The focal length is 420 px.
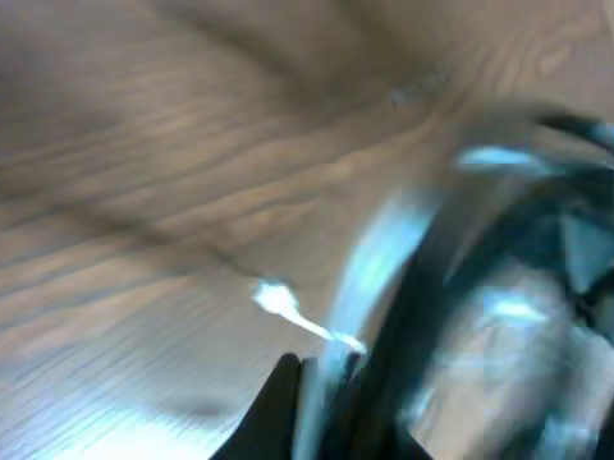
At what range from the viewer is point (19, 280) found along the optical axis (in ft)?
0.622

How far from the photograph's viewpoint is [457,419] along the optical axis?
331 millimetres

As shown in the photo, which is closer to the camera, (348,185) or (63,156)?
(63,156)

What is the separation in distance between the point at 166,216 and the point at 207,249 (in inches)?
1.13

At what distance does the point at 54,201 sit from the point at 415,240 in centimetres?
24.4

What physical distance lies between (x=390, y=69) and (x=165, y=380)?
0.925ft

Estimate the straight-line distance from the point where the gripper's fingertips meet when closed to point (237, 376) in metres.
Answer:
0.157

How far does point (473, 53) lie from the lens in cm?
41.1

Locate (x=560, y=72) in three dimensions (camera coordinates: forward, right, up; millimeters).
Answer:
(512, 323, 201)

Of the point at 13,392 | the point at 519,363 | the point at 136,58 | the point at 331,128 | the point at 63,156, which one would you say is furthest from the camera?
the point at 519,363

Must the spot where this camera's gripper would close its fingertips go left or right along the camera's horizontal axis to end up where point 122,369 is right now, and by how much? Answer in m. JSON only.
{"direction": "left", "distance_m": 0.093}

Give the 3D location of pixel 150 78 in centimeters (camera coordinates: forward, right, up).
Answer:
(23.3, -8.7, 8.4)

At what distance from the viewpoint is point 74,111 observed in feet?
0.691

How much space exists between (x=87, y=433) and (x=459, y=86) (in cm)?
39.1

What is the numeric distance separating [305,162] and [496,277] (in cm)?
21.1

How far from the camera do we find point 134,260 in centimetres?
21.7

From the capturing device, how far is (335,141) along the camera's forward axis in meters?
0.299

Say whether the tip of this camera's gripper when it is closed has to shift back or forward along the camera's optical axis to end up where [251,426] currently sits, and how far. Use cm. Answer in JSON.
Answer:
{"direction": "back", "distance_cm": 3.1}

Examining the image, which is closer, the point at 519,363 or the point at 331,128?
the point at 331,128

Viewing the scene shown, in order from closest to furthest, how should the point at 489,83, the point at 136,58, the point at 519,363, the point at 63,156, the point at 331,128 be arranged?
the point at 63,156 < the point at 136,58 < the point at 331,128 < the point at 519,363 < the point at 489,83

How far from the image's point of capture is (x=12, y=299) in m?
0.187

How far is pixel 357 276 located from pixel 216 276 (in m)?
0.103

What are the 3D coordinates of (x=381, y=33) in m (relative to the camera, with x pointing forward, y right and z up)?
(0.340, 0.062, 0.162)

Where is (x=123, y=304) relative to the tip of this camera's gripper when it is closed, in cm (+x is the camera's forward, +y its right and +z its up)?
(11.6, -9.4, -0.4)

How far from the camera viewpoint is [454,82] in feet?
1.269

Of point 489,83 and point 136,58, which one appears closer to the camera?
point 136,58

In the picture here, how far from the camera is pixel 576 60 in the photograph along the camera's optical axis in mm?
543
